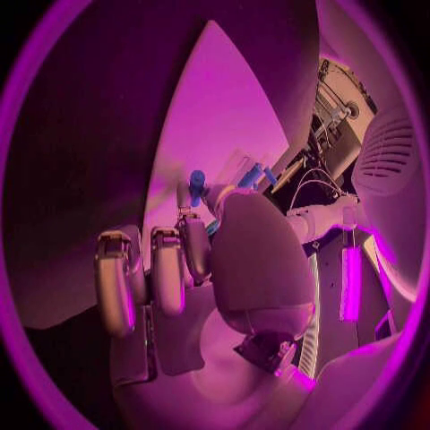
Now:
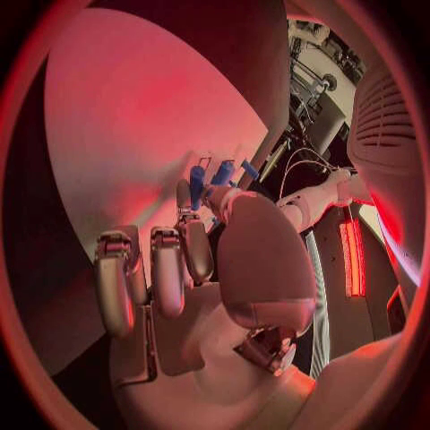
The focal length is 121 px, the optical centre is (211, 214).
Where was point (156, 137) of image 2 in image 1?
[227, 130]
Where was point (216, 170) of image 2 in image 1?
[249, 169]
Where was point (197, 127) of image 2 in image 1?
[248, 132]
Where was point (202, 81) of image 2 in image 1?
[260, 103]
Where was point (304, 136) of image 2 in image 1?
[320, 158]
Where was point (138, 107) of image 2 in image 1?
[226, 107]
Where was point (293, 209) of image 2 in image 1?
[300, 220]
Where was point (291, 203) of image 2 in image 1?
[299, 215]
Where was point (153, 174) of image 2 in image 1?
[215, 154]
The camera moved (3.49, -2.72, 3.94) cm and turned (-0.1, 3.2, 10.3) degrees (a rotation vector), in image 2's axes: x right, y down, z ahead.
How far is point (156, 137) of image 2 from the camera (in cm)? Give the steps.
Match in image 1: (227, 130)
Lens distortion: too large to triangulate
Depth ≈ 7.2 cm
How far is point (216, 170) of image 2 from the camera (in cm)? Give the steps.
Match in image 1: (249, 169)
Lens distortion: too large to triangulate
Depth ≈ 15.3 cm
